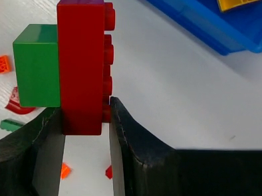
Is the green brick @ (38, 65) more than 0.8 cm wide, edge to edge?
yes
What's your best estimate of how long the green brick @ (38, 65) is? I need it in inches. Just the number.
1.6
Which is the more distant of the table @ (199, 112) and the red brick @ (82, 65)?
table
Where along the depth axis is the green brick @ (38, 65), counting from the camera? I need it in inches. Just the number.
4.4
